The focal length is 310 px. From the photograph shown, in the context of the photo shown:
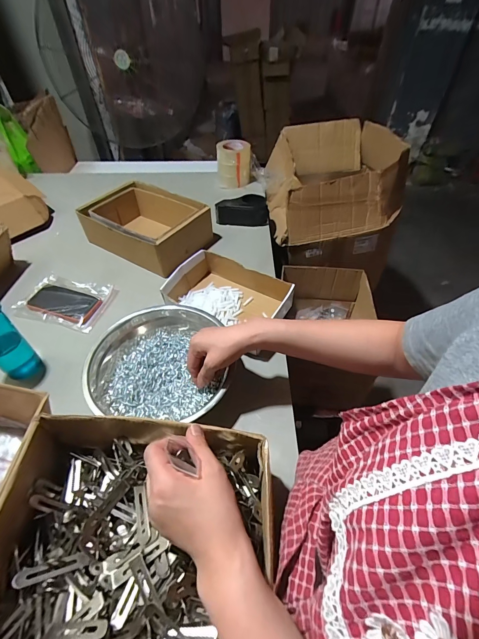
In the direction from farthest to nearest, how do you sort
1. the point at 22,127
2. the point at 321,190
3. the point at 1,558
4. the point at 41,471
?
the point at 22,127
the point at 321,190
the point at 41,471
the point at 1,558

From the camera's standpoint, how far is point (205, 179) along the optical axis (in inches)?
43.52

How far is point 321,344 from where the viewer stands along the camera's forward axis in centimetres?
44.5

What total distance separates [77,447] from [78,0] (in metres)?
2.042

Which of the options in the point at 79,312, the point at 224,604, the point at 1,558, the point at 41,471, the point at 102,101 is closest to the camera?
the point at 224,604

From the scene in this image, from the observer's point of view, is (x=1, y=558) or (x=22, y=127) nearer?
(x=1, y=558)

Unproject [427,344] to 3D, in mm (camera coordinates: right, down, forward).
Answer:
(201, 27, 332)

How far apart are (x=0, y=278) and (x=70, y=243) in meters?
0.193

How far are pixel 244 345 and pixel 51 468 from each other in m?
0.317

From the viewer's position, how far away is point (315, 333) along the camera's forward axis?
0.446 metres

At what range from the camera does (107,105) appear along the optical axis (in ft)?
6.278

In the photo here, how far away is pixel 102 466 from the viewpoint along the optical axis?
0.448m

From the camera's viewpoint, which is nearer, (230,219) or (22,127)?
(230,219)

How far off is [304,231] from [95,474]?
79.1 centimetres

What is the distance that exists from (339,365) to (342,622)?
11.82 inches

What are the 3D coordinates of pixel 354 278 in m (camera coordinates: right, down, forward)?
(0.327, -0.118, 0.885)

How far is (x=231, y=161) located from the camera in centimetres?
98.9

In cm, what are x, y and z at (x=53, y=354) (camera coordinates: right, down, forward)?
(-37.1, 6.9, 62.0)

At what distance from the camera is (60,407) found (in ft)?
1.848

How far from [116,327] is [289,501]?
39.9cm

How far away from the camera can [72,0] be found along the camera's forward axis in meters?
1.483

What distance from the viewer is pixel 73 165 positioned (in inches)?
53.10

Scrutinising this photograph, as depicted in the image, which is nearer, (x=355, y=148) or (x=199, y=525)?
(x=199, y=525)
